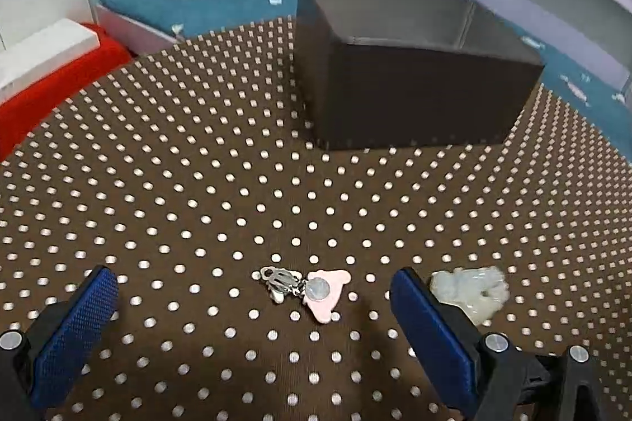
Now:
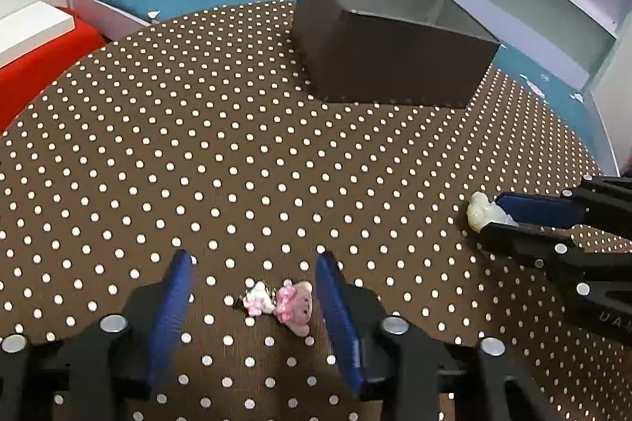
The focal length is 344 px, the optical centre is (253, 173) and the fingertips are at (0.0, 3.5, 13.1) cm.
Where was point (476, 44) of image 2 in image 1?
[514, 67]
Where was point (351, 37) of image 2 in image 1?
[352, 73]
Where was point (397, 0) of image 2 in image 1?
[415, 18]
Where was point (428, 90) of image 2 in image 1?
[458, 127]
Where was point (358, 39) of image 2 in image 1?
[365, 73]
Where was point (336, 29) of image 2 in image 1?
[333, 64]
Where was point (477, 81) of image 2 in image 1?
[519, 107]
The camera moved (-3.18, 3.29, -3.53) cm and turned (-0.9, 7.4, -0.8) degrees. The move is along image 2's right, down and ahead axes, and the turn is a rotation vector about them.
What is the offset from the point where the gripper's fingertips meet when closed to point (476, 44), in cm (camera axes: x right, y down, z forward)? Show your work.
Same point in image 1: (514, 67)
Lens distortion: too large to triangulate
Depth ~ 19.6 cm
Right of the camera ~ 16.0 cm
Down from the camera ~ -9.2 cm
From the fingertips = (right, down, depth) - fingertips = (16.0, -9.2, 19.6) - (0.0, 3.5, 13.1) = (16.0, -12.7, 6.5) cm
Between the fingers? no
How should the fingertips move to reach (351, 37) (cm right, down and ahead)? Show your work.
Same point in image 1: (352, 73)
Lens distortion: too large to triangulate
Depth ~ 18.7 cm
Right of the camera ~ 5.8 cm
Down from the camera ~ -8.0 cm
From the fingertips = (right, down, depth) - fingertips = (5.8, -8.0, 18.7) - (0.0, 3.5, 13.1) = (5.8, -11.5, 5.6) cm
Between the fingers? no
